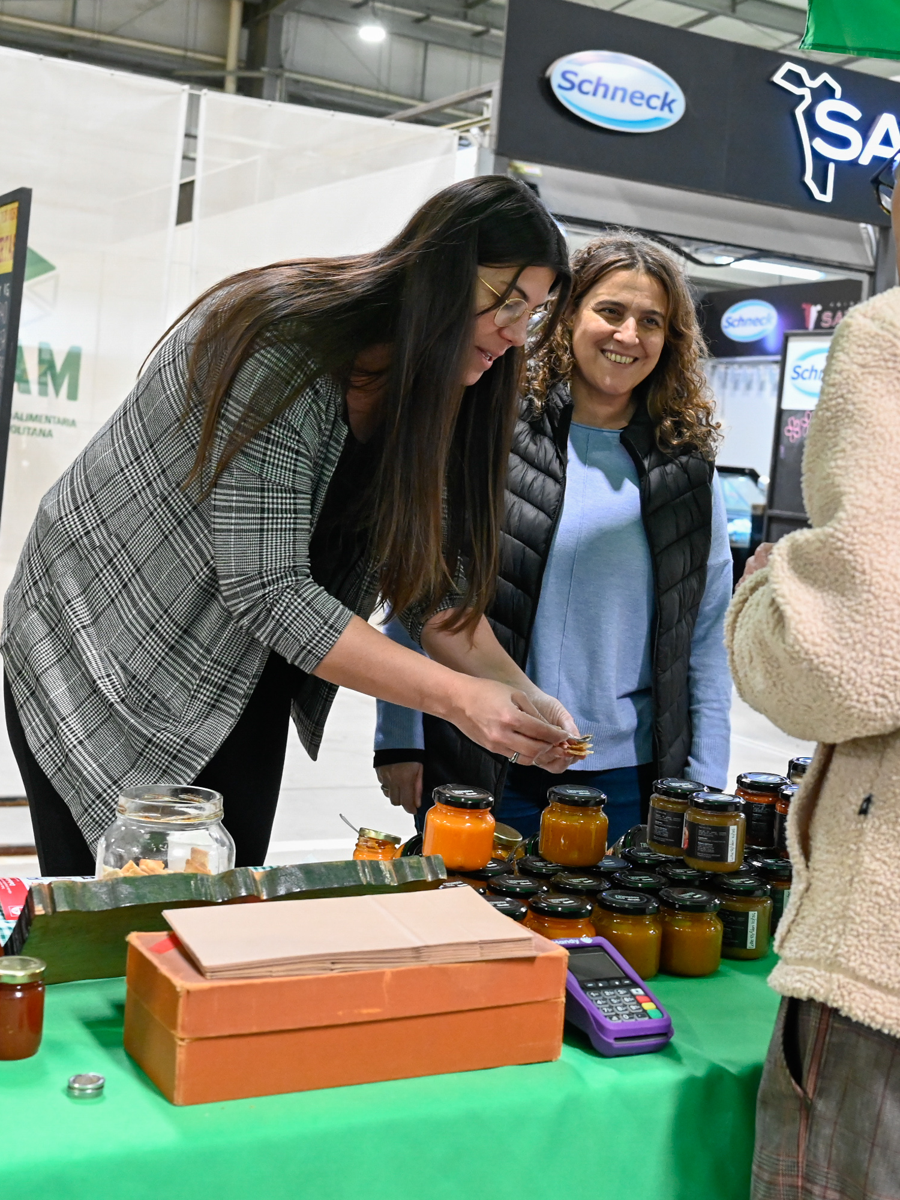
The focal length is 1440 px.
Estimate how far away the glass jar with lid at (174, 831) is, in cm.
155.9
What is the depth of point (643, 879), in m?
1.71
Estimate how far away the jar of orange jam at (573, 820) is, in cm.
179.5
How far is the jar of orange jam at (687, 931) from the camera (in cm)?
165.0
